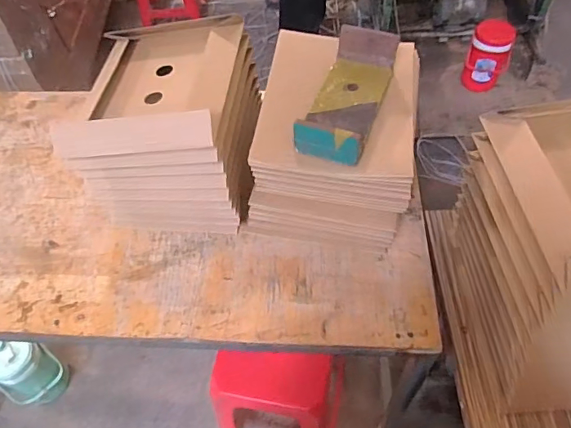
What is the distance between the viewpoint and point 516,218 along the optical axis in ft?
1.954

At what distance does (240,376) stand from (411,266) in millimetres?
505

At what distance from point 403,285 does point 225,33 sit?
509mm

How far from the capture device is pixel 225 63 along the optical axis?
2.326 ft

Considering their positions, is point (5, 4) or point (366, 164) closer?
point (366, 164)

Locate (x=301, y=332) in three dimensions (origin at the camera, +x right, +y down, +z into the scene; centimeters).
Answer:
(2.6, 18.7, 72.5)

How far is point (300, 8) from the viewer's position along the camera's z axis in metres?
1.813

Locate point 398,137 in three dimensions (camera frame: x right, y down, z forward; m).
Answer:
(0.169, -0.114, 0.691)

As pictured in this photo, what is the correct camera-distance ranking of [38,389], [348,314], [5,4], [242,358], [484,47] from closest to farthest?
[348,314]
[242,358]
[38,389]
[5,4]
[484,47]

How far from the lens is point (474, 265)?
74.4cm

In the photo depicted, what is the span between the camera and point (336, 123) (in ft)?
2.271

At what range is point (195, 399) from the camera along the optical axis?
1.378 metres

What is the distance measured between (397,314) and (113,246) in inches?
20.27

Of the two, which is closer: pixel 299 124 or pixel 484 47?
pixel 299 124

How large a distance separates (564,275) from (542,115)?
292 mm

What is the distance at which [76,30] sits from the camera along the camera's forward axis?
211.3cm

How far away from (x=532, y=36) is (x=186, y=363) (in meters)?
1.926

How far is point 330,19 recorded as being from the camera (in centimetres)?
269.3

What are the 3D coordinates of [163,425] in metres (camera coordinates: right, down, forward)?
(-0.361, 0.627, 1.361)

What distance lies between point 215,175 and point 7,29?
139.4 cm

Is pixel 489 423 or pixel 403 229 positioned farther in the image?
pixel 403 229

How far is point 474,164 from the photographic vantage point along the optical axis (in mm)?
706

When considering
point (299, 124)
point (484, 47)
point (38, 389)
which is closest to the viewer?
point (299, 124)
